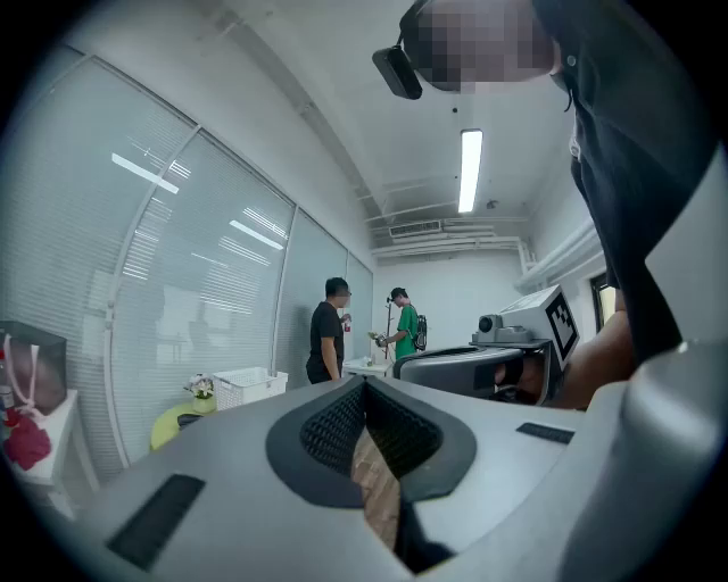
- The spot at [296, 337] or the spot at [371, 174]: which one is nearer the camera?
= spot at [296, 337]
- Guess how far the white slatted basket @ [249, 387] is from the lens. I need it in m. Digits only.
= 0.6
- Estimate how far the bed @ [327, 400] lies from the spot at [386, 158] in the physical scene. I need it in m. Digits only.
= no bed visible
